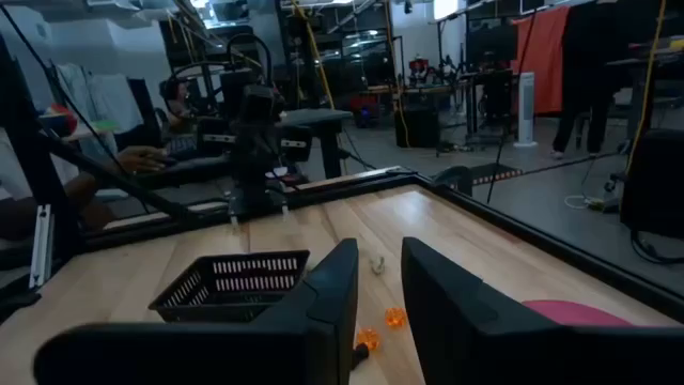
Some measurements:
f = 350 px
### what is distance of the spot at 625,250 to the camera
(in m) Number only.
1.86

### How far is the spot at 275,308 from where the picture was taken, in m? Number only.
0.06

### Relative to the camera, is the spot at 257,147 farther off than the spot at 238,289?
yep

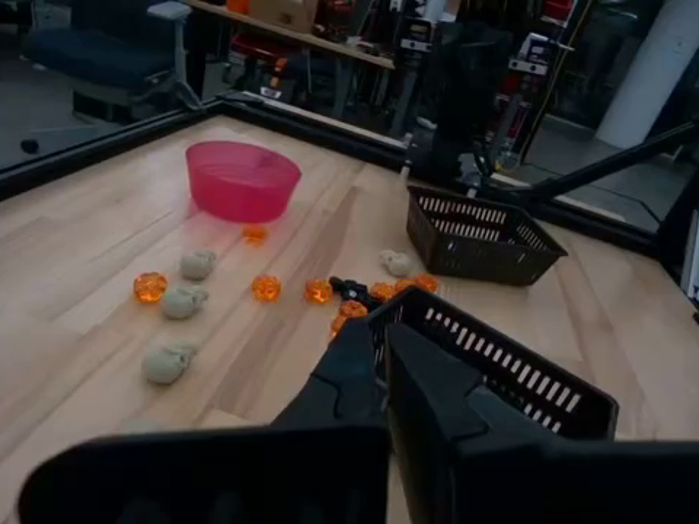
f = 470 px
### what is distance of the spot at 600,373 to the camera
(in m) Number only.
0.41

### How far is the spot at 89,80 from where the picture was taken, in m? Number only.
1.96

### Relative to the camera, is the spot at 373,31 farther off than the spot at 89,230?
yep

